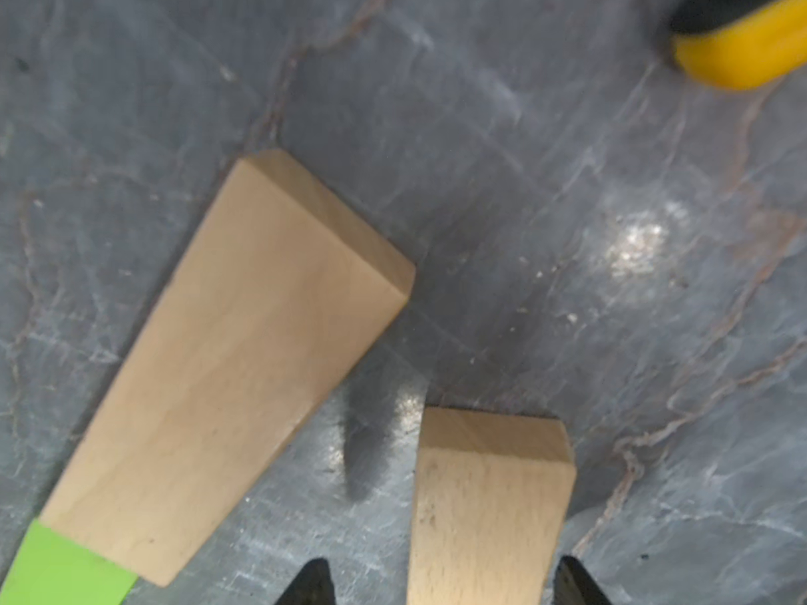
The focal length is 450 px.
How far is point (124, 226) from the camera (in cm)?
8.1
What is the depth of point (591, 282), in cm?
8.2
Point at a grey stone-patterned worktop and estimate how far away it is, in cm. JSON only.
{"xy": [640, 243], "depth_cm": 7.8}
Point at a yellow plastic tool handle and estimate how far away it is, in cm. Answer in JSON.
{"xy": [787, 44], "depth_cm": 5.2}
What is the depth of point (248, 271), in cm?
6.7
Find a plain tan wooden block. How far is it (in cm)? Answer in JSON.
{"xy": [481, 560], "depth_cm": 9.5}
